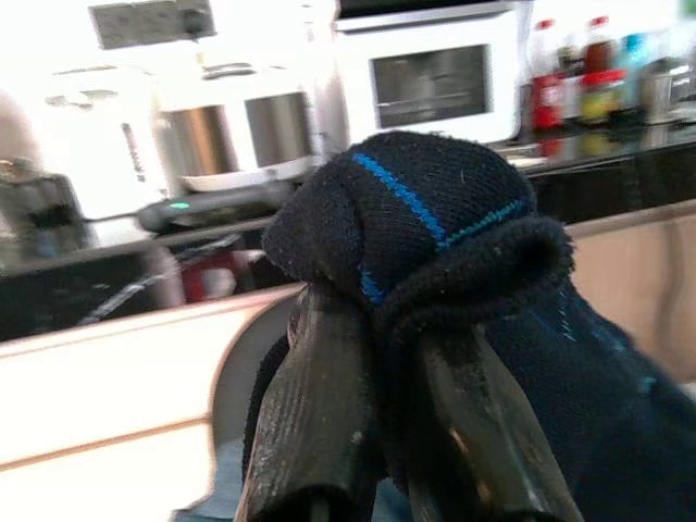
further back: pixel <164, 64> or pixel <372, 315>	Pixel <164, 64>.
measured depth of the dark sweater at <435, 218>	7.0 centimetres.
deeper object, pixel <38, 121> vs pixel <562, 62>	Pixel <562, 62>.
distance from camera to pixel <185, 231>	53.0 centimetres.
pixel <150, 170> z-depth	72.3 centimetres.
